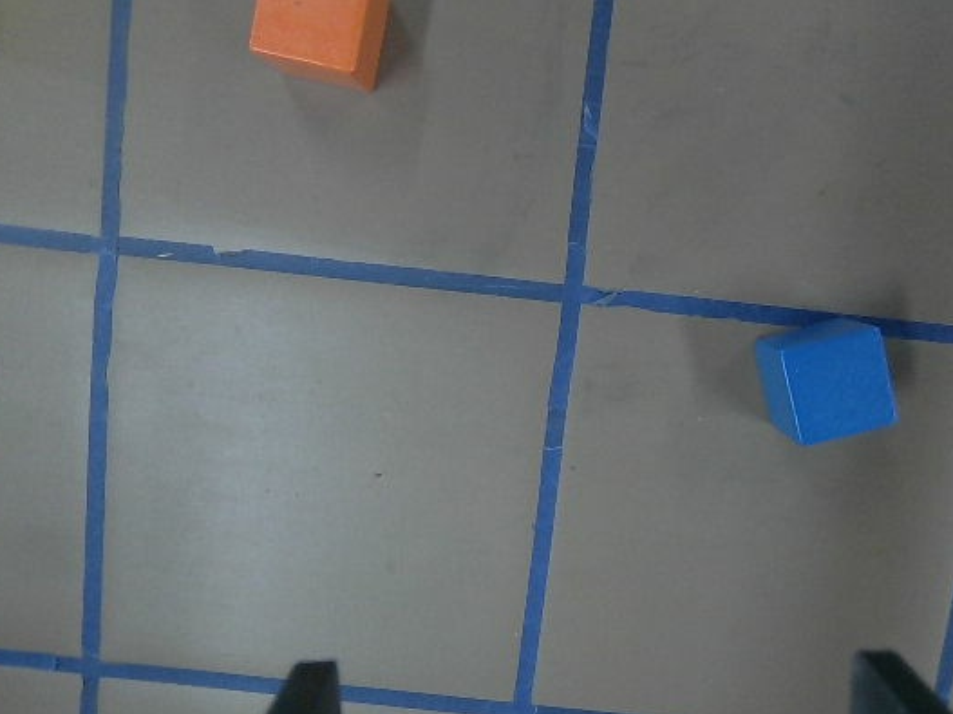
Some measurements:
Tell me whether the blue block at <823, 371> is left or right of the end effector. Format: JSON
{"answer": "right"}
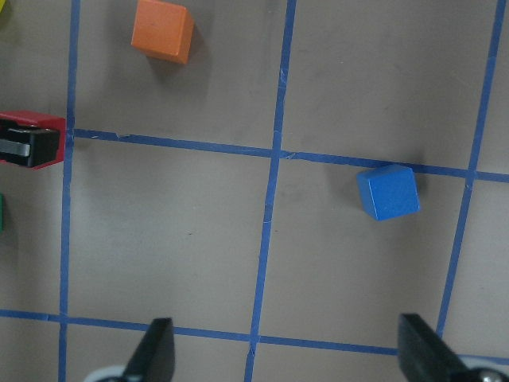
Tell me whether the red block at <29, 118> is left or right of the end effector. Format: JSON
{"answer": "left"}
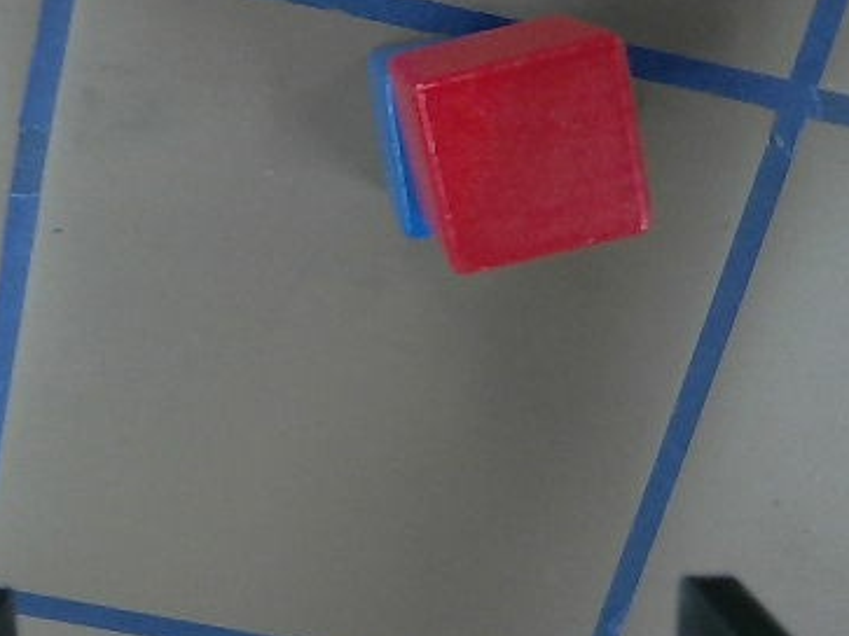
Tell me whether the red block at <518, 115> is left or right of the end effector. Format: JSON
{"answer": "right"}
